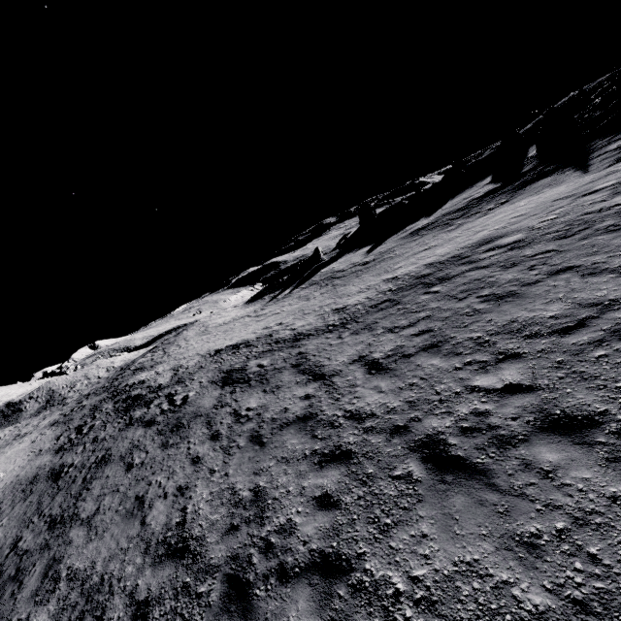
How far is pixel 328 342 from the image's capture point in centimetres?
1347

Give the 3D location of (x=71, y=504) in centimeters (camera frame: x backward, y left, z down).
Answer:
(-1149, 885, 716)

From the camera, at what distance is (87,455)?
1484cm

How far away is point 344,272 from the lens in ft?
98.9

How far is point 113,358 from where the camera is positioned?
163 feet

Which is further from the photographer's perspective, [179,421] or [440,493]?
[179,421]

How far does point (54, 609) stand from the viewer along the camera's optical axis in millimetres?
7238

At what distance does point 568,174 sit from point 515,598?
22.0 metres

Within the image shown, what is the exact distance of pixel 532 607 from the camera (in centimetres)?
319

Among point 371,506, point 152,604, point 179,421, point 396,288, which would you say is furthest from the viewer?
point 396,288

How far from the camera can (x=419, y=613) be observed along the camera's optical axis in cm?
365

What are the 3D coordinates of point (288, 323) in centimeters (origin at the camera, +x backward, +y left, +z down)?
(-2041, 143, 86)

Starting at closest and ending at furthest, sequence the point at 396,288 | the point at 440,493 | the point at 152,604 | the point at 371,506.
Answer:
the point at 440,493, the point at 371,506, the point at 152,604, the point at 396,288

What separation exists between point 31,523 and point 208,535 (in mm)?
9960

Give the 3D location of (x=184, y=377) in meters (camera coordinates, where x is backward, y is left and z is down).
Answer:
(-19.39, 7.85, 4.21)

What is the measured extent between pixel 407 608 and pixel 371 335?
8.58m

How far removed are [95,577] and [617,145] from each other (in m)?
27.9

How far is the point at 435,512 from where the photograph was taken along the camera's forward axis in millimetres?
4574

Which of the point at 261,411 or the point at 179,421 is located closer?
the point at 261,411

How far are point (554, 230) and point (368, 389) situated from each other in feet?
31.2

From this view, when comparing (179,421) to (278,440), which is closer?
(278,440)

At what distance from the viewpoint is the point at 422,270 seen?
16.5 m

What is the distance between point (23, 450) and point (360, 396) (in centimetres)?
2441
